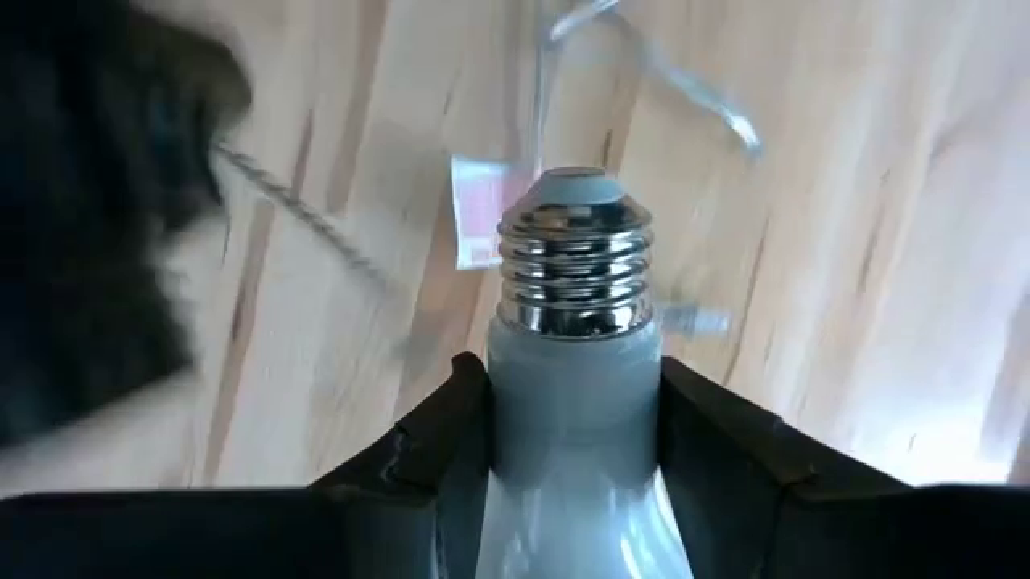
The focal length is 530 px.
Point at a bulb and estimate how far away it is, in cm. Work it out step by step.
Position in the image: (576, 523)
Opposite edges: (490, 373), (659, 373)
Size in pixels = 659 − 490 = 169 px
Physical size ≈ 2.9 cm
Distance = focal length × physical size ÷ size in pixels = 530 × 2.9 ÷ 169 = 9.1 cm
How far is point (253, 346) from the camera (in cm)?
26.1
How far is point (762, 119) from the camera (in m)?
0.277
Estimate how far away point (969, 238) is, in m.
0.301
